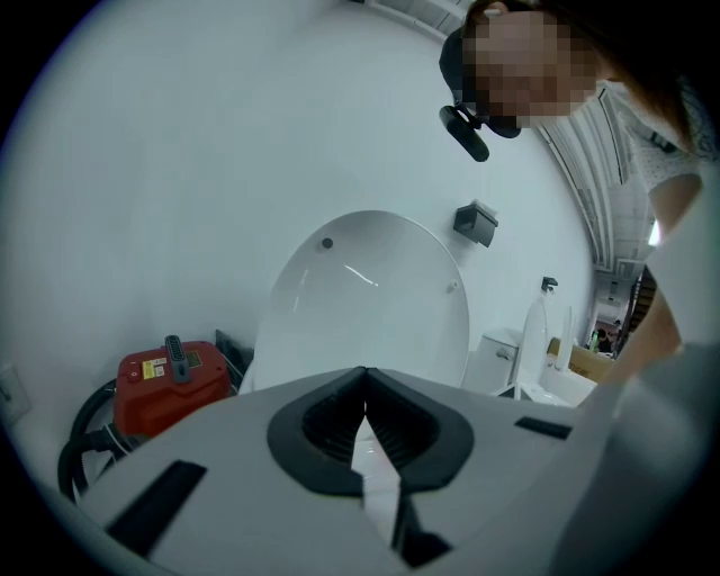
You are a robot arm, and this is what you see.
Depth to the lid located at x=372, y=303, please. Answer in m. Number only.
0.265
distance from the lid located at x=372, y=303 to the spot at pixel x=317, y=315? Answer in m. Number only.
0.087
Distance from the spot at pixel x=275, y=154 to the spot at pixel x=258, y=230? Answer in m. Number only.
0.273
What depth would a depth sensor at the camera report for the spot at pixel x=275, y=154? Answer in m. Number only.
0.456
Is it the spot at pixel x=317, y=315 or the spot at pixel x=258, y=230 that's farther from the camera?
spot at pixel x=258, y=230
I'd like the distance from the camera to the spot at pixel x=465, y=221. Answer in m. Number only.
0.630
